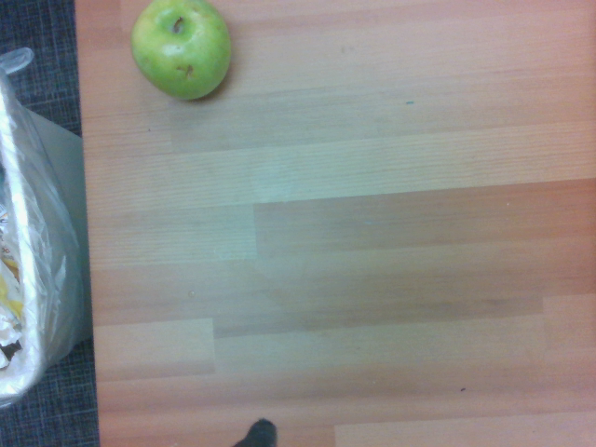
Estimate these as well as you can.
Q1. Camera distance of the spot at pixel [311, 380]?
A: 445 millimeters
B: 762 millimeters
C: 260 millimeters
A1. A

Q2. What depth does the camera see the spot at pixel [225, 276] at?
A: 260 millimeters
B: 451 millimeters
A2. B

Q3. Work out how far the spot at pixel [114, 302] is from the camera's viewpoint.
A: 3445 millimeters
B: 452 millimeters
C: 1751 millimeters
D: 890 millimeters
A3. B

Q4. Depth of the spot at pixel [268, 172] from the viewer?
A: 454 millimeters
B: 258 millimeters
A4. A

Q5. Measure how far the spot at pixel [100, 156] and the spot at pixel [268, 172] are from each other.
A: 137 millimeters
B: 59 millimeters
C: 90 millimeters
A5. A

